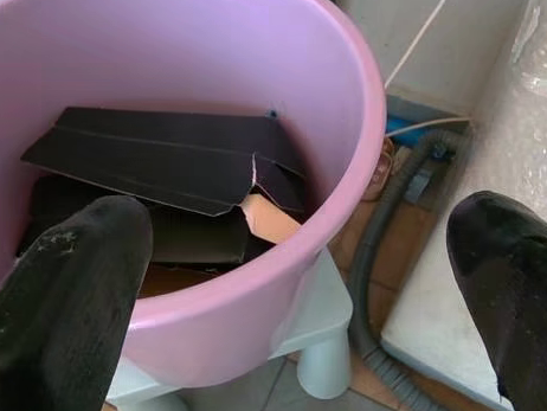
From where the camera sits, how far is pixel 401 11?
845mm

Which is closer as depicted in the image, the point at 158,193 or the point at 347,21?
the point at 347,21

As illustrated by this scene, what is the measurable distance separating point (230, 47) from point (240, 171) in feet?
0.391

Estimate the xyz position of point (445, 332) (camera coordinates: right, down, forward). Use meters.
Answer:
(0.205, 0.151, 0.578)

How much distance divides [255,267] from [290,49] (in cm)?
22.5

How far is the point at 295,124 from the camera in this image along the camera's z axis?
416mm

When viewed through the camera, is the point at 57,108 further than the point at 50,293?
Yes

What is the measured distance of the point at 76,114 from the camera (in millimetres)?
435

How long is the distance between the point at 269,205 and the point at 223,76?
16.0 centimetres

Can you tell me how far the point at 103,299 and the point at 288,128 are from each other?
14.28 inches

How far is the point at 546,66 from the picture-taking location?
0.806ft

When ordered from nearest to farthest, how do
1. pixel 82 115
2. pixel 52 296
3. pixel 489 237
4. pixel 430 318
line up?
pixel 52 296 < pixel 489 237 < pixel 82 115 < pixel 430 318

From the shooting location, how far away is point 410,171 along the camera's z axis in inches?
35.93

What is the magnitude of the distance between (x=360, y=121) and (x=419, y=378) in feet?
1.963

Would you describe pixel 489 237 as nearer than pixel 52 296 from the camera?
No

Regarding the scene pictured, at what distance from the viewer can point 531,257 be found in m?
0.073

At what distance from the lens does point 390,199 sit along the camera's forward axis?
893 millimetres

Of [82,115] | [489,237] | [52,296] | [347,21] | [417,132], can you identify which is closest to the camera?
[52,296]

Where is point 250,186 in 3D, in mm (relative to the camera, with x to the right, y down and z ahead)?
(-18, -15, 374)

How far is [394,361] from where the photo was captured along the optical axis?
750 mm

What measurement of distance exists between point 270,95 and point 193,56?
8.3 cm

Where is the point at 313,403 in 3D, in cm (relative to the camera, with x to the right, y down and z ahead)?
(6.2, 31.2, 76.7)

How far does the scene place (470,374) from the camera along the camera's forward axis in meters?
0.643
